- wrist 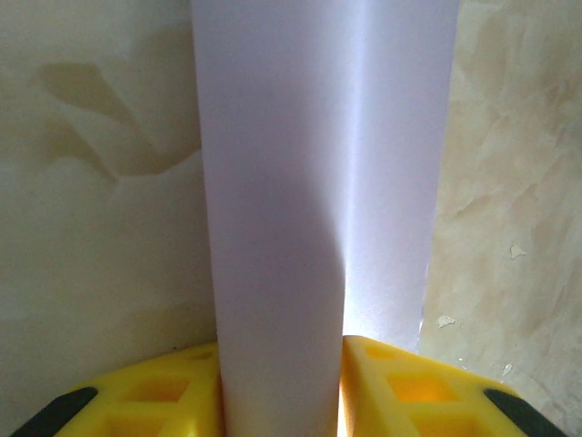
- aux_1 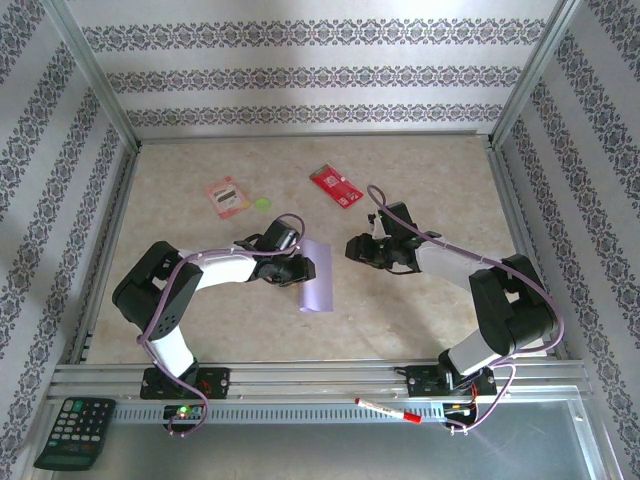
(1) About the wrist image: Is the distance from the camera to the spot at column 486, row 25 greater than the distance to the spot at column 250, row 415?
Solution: yep
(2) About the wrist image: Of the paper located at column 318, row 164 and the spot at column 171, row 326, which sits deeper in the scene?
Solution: The spot at column 171, row 326 is the more distant one.
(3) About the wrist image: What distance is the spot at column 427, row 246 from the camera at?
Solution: Maybe 4.9 inches.
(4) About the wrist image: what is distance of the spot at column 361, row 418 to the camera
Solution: 2.8 inches or so.
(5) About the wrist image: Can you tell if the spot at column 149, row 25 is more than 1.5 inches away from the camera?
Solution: yep
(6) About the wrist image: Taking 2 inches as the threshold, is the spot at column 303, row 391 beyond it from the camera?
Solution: yep
